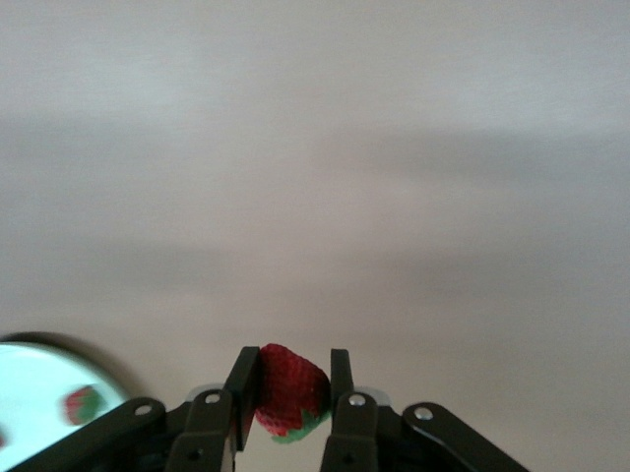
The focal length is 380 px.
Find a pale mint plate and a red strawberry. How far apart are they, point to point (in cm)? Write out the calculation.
Pale mint plate: pixel (25, 388), depth ~ 34.9 cm
Red strawberry: pixel (290, 393), depth ~ 13.8 cm
Gap in the image plane ~ 27.3 cm
Depth gap = 34.9 - 13.8 = 21.1 cm
Straight-line distance = sqrt(gap in the image plane**2 + depth gap**2) = sqrt(27.3**2 + 21.1**2) = 34.5 cm
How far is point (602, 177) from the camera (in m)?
0.28
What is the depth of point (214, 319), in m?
0.33
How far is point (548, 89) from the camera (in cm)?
26.6
